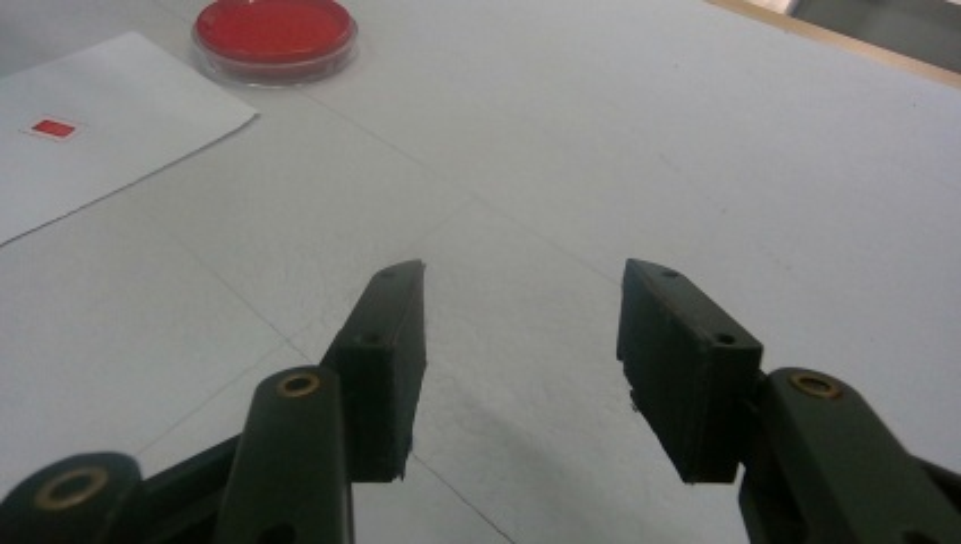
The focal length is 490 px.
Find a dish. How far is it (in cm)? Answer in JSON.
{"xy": [273, 35], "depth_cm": 24.1}
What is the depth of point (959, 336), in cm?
18.0
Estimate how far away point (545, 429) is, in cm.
14.0
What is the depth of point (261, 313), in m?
0.155
